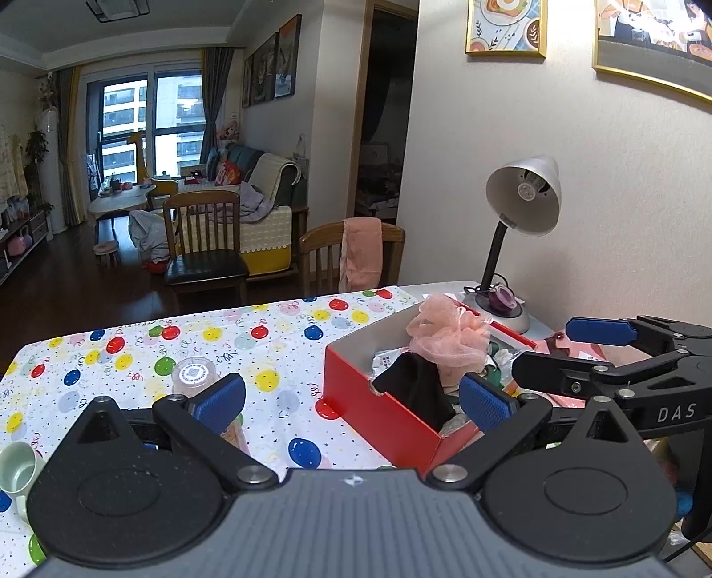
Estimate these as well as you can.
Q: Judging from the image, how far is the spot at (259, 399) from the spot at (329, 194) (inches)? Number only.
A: 76
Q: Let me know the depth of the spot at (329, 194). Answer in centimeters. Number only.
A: 222
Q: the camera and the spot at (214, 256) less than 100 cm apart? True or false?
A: False
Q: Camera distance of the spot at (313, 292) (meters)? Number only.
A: 1.25
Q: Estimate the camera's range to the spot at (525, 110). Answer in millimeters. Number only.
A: 712
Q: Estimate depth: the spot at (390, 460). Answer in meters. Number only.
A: 0.41
